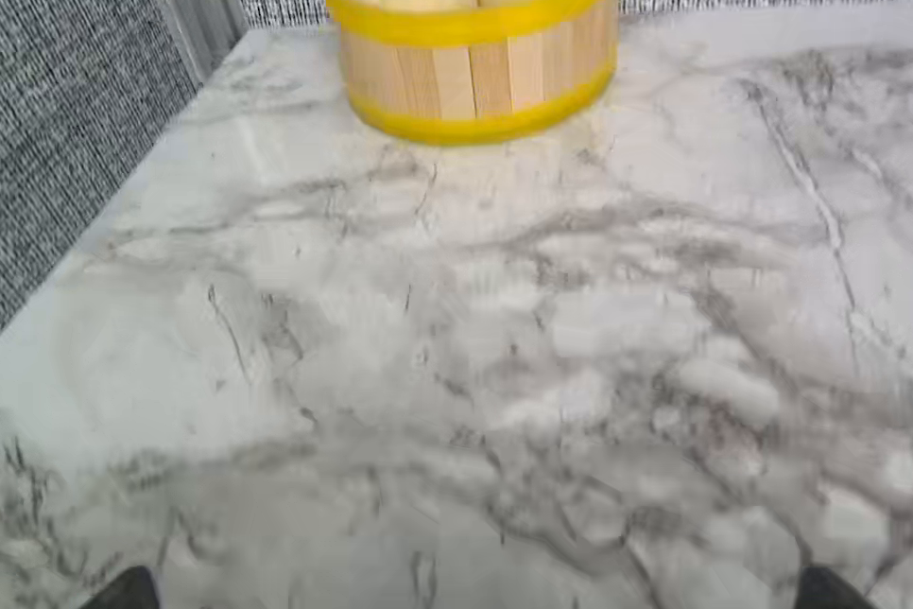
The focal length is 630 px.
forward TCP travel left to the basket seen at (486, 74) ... 23.5 centimeters
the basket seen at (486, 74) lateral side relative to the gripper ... Right
